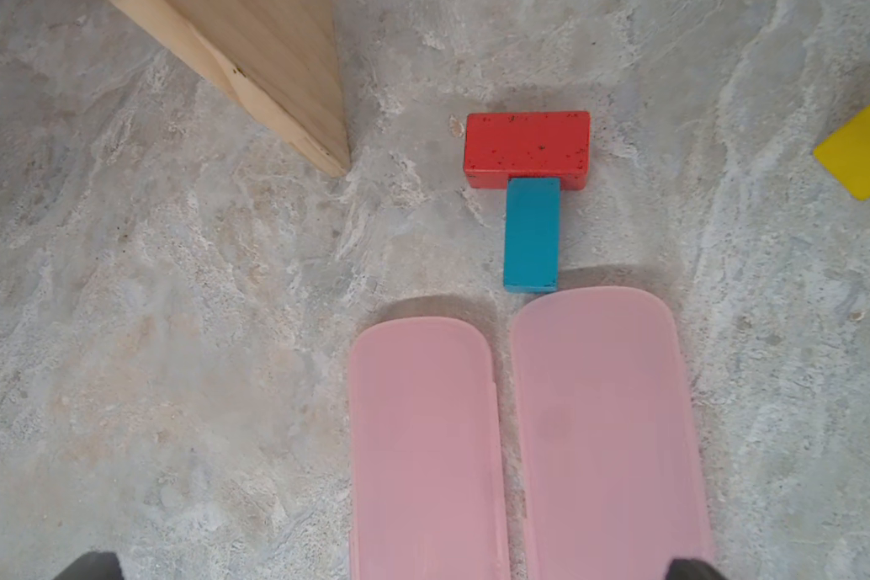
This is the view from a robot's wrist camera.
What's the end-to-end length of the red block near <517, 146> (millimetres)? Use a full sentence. The longest side of the red block near <517, 146> is approximately 59 millimetres.
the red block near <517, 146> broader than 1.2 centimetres Yep
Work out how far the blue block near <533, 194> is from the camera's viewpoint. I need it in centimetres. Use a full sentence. The estimated depth of the blue block near <533, 194> from the camera is 27.5 centimetres.
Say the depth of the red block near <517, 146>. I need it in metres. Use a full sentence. Looking through the camera, the red block near <517, 146> is about 0.275 metres away.
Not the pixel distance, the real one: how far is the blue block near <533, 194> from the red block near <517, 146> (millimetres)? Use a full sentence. The blue block near <533, 194> and the red block near <517, 146> sit about 24 millimetres from each other.
